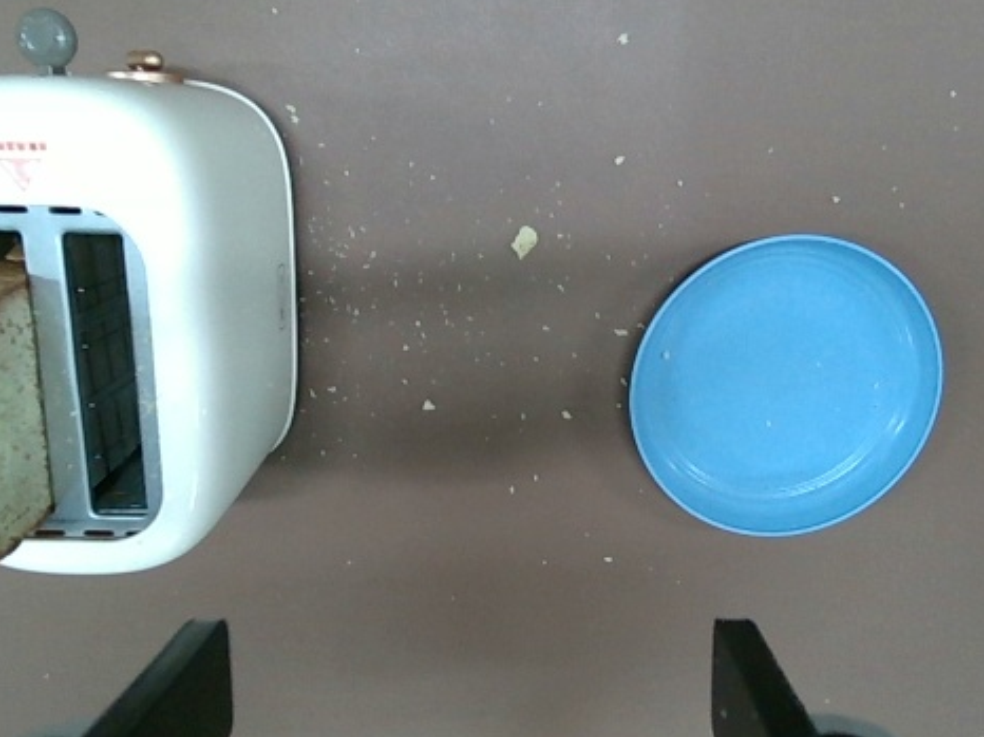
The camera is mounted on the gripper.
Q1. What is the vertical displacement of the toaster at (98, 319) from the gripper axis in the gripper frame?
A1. Up by 47mm.

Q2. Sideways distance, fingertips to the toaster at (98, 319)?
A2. Left by 186mm.

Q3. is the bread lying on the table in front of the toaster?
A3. no, the bread is sticking out of one of the toaster's slots.

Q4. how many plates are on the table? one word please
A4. one

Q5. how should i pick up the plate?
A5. grip it gently by the rim and keep it level so the crumbs on it don't spill.

